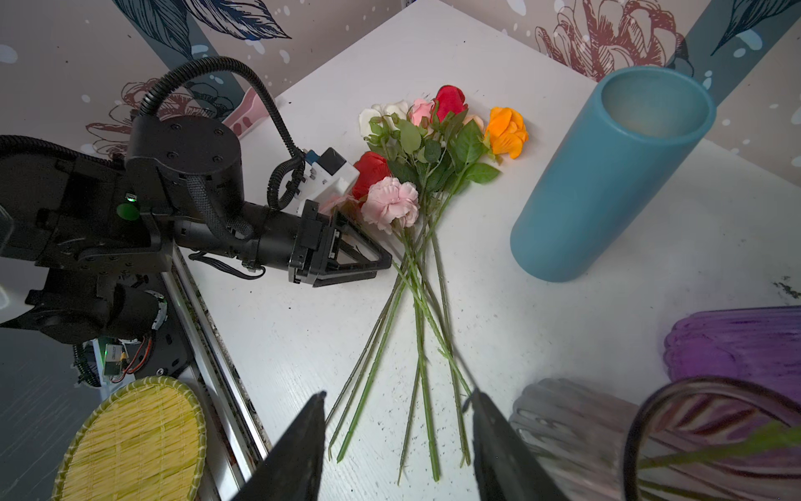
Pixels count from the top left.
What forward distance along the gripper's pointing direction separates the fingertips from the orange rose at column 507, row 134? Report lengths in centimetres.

The approach-axis offset between the TCP and the orange rose at column 507, row 134 is 37.1 centimetres.

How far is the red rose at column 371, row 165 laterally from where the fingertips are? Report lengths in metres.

In the left-right direction, the red rose at column 371, row 165 is displaced from the claw by 0.035 metres left.

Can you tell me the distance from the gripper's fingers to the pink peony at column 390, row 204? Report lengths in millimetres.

From the fingertips, the distance to the pink peony at column 390, row 204 comes to 300 millimetres.

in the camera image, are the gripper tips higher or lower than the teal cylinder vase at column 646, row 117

The gripper tips are lower in the camera image.

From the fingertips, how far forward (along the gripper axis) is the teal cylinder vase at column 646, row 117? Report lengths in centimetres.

The fingertips would draw even with the teal cylinder vase at column 646, row 117 after a forward move of 17.1 centimetres.

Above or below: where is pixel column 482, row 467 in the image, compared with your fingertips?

In the image, pixel column 482, row 467 is below the fingertips.

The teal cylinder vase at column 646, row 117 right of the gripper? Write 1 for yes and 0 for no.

1

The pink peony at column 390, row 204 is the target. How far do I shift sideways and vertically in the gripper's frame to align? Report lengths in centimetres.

Aligning the claw with the pink peony at column 390, row 204 in the end effector's frame takes 0.7 centimetres left and 3.5 centimetres down.

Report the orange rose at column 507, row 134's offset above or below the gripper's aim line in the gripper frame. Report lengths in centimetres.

The up/down offset of the orange rose at column 507, row 134 from the tool axis, in gripper coordinates, is 3.9 centimetres up.

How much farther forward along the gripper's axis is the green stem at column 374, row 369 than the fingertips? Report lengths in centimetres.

Only counting the approach direction, the green stem at column 374, row 369 is forward of the fingertip plane by 18.3 centimetres.

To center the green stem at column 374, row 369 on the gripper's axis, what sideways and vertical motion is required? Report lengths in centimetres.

In the gripper's frame, pointing the fingers straight at the green stem at column 374, row 369 calls for a shift of 2.8 centimetres left and 19.4 centimetres down.

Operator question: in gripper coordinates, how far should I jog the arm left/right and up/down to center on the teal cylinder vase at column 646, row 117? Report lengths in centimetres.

Aligning the claw with the teal cylinder vase at column 646, row 117 in the tool frame takes 19.3 centimetres right and 7.3 centimetres up.

